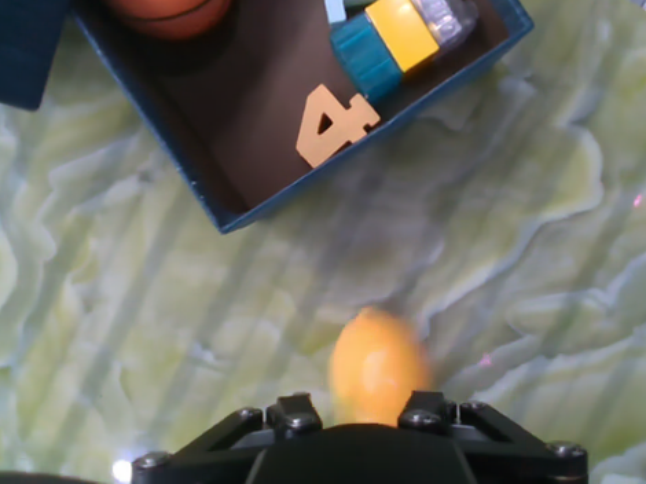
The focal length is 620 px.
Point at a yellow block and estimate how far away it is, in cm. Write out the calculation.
Position in the image: (392, 14)
Endpoints: (384, 40), (421, 18)
Apparent span = √((421 − 384)² + (40 − 18)²) = 43 px
True span ≈ 1.9 cm
Depth = focal length × true span ÷ apparent span = 620 × 1.9 ÷ 43 = 27.4 cm
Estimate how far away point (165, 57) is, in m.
0.30
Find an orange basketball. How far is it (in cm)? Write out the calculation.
Position in the image: (169, 14)
Endpoints: (118, 14), (223, 14)
Apparent span = 223 − 118 = 105 px
True span ≈ 4.3 cm
Depth = focal length × true span ÷ apparent span = 620 × 4.3 ÷ 105 = 25.4 cm
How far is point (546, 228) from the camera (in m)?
0.31
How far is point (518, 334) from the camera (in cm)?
31.8
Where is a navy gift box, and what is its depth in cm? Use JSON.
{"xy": [219, 87], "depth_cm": 30.6}
